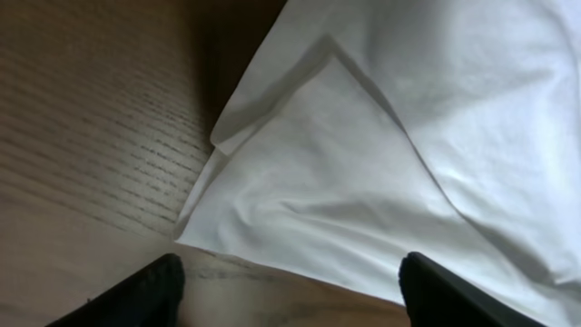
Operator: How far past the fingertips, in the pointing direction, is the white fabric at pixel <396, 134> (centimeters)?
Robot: I'd say 9.0 cm.
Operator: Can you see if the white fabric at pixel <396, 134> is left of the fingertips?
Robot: no
